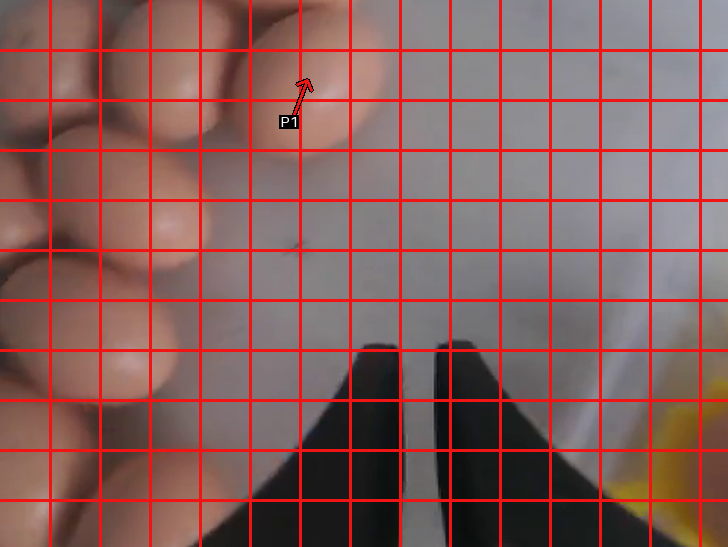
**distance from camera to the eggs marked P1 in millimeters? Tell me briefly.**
Maybe 217 millimeters.

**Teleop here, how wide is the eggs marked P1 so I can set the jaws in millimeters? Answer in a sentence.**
It's about 47 millimeters across.

